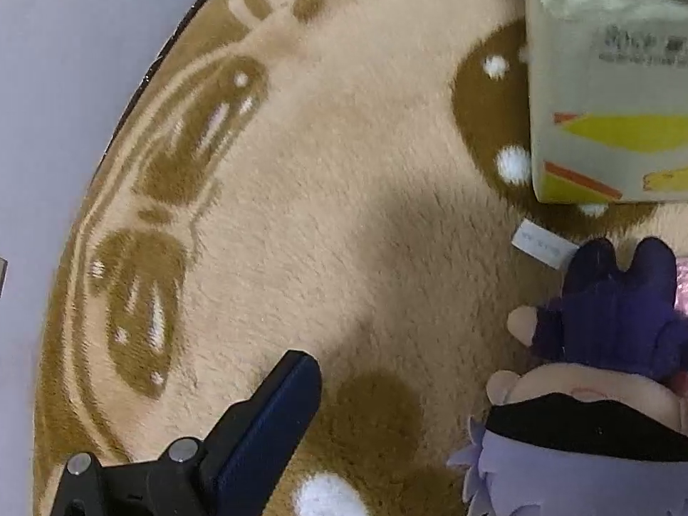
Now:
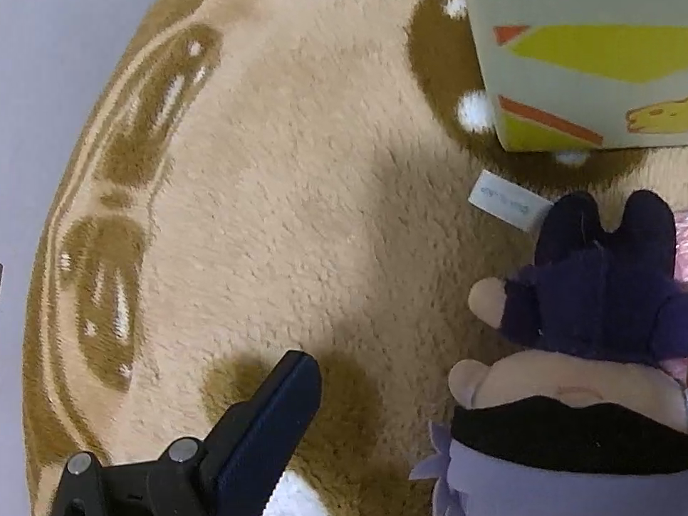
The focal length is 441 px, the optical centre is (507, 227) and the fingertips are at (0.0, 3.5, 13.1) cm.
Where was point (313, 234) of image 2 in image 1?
[362, 264]
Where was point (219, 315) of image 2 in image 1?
[266, 332]
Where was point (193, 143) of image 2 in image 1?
[243, 171]
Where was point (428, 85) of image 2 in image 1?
[470, 138]
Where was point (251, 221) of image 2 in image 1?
[301, 248]
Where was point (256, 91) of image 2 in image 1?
[308, 129]
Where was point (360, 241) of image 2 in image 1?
[406, 273]
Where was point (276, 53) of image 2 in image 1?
[328, 95]
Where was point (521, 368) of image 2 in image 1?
[545, 375]
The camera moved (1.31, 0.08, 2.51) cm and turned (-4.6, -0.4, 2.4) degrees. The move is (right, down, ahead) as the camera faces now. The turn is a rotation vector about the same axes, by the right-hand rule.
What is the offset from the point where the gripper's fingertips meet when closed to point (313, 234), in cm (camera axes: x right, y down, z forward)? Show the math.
In image 1: (362, 264)
Lens distortion: too large to triangulate
Depth by eye ≈ 14.9 cm
Right of the camera ≈ -7.0 cm
Down from the camera ≈ 0.2 cm
From the fingertips = (right, down, depth) - fingertips = (-7.0, 0.2, 14.9) - (0.0, 3.5, 13.1) = (-7.0, -3.3, 1.8) cm
Would the fingertips close on that exact spot? no
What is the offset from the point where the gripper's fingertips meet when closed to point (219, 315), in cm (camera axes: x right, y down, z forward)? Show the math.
In image 1: (266, 332)
Lens distortion: too large to triangulate
Depth by eye ≈ 14.1 cm
Right of the camera ≈ -11.1 cm
Down from the camera ≈ 3.4 cm
From the fingertips = (right, down, depth) - fingertips = (-11.1, 3.4, 14.1) - (0.0, 3.5, 13.1) = (-11.1, -0.1, 1.0) cm
Would the fingertips close on that exact spot? no
